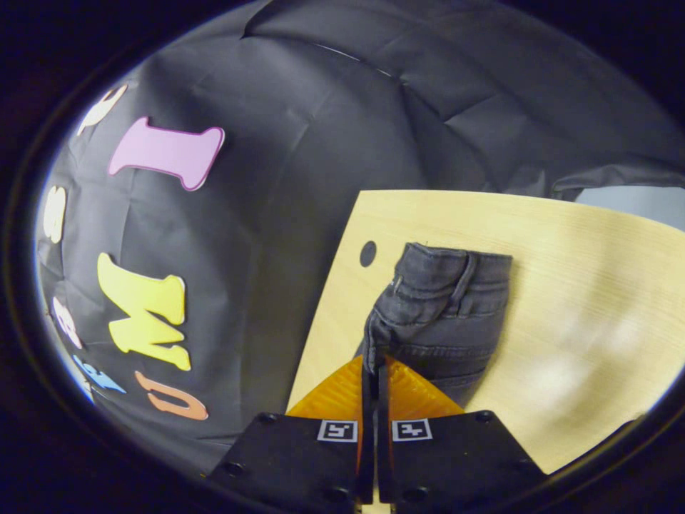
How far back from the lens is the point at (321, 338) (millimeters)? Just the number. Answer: 533
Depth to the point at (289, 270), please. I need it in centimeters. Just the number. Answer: 55
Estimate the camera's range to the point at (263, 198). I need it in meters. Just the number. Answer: 0.48
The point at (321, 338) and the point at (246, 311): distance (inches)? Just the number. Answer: 8
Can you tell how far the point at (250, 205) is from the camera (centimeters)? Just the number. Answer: 47
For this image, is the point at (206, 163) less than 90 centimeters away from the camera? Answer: yes
